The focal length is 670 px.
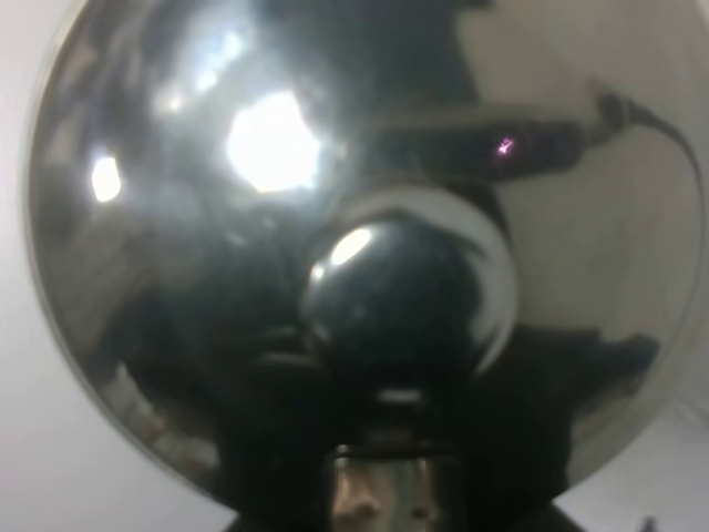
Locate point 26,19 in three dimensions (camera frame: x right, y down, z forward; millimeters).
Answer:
(-98, -73, 202)

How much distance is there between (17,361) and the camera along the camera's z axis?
22.2cm

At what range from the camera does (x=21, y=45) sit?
0.663 feet

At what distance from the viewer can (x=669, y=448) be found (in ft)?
0.798

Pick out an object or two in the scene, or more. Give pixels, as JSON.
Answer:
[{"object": "stainless steel teapot", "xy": [334, 222]}]

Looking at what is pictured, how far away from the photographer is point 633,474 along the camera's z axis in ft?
0.795

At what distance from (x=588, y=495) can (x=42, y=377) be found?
19.1 cm

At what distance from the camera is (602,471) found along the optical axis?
240mm

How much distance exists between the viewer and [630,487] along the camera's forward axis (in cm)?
24.3

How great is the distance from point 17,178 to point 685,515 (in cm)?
25.5

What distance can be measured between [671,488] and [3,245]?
0.794ft

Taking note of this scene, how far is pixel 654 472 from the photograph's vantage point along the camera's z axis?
24.4 cm

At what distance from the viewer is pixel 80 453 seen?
22.7 centimetres

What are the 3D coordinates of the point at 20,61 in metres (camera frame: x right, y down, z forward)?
(-0.100, -0.061, 0.203)

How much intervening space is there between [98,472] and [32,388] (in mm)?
35
